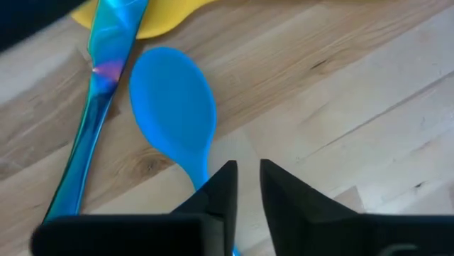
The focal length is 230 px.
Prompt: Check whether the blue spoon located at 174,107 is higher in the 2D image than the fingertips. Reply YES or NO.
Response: YES.

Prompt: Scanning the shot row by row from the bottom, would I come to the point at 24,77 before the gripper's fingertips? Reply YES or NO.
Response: NO.

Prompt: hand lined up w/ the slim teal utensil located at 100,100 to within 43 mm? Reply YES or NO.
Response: NO

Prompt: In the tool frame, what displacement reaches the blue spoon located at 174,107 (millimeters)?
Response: Go 39 mm left, 25 mm up and 24 mm forward.

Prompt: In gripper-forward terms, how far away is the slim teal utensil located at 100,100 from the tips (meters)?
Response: 0.02 m or so.

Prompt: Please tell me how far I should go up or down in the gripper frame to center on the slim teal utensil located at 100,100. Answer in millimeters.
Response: Move 29 mm up.

